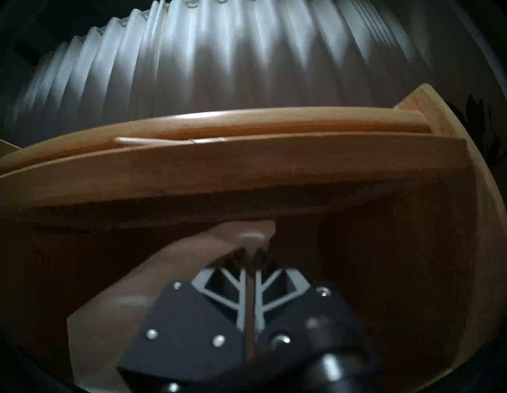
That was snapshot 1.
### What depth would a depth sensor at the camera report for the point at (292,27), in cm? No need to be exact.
118 cm.

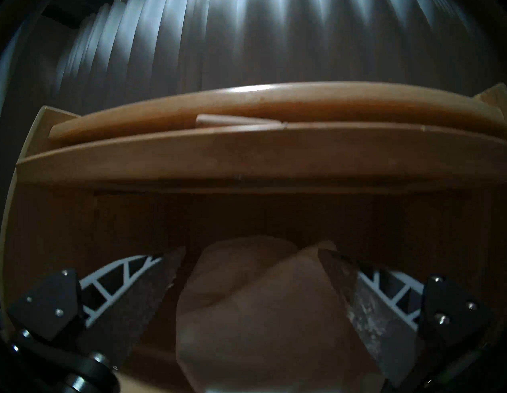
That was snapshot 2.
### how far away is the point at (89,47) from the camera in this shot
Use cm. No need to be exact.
128 cm.

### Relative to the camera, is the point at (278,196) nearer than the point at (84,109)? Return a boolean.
True

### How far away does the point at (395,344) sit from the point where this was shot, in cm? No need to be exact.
5 cm.

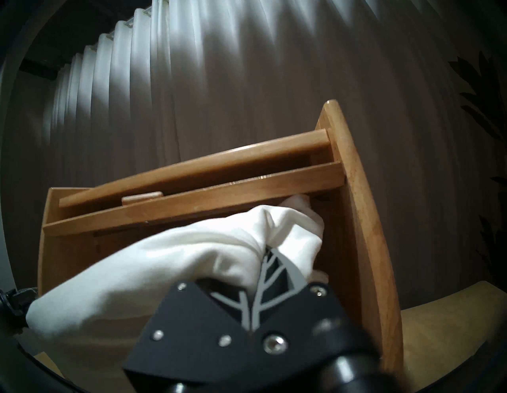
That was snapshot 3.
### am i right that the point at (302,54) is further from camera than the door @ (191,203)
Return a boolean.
True

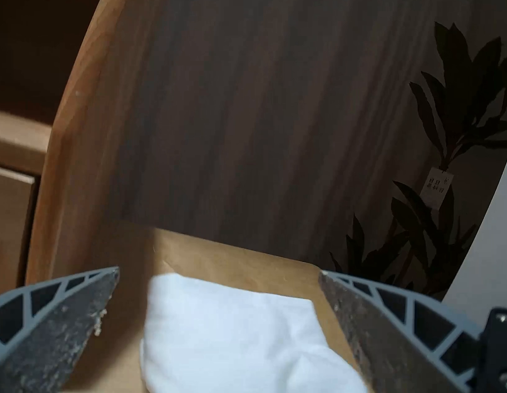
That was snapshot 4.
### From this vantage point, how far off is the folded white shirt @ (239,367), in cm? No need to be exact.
22 cm.

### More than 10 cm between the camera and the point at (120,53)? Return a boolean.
True

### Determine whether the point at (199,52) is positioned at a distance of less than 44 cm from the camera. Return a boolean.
False

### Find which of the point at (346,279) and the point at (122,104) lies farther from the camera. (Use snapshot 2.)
The point at (122,104).

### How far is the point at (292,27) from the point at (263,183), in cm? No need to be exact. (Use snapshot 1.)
162 cm.

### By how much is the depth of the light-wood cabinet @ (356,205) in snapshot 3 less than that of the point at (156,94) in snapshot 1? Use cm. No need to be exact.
92 cm.

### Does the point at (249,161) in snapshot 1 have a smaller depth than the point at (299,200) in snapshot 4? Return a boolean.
True

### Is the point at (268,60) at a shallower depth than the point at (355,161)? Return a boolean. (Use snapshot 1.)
False

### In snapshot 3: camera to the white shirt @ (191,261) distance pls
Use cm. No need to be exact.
9 cm.

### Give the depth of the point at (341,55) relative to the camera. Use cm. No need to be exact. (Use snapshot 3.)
90 cm.

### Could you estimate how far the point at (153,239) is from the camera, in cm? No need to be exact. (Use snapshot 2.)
31 cm.

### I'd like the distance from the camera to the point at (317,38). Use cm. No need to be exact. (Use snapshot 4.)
104 cm.

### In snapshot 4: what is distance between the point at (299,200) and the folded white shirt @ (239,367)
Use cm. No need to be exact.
100 cm.

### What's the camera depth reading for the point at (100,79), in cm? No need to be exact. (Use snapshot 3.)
135 cm.

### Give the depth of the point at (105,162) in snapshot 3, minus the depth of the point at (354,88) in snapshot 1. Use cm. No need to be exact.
24 cm.

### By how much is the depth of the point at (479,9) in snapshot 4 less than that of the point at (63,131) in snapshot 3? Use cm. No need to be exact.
30 cm.

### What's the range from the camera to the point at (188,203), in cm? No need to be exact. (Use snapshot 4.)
107 cm.

